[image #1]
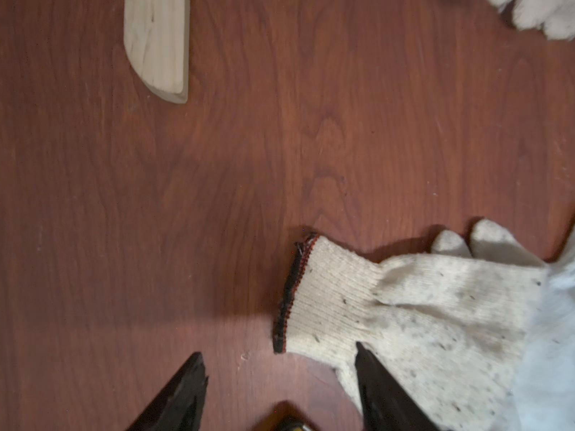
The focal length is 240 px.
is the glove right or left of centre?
right
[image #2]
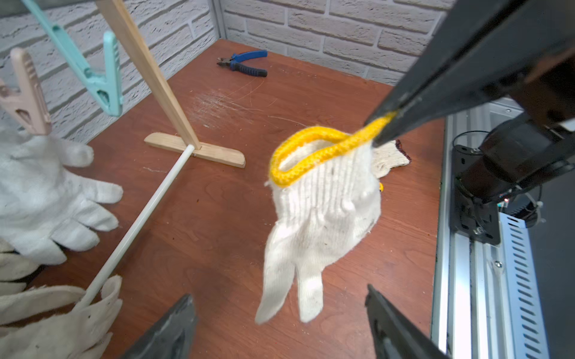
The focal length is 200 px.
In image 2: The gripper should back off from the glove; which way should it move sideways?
right
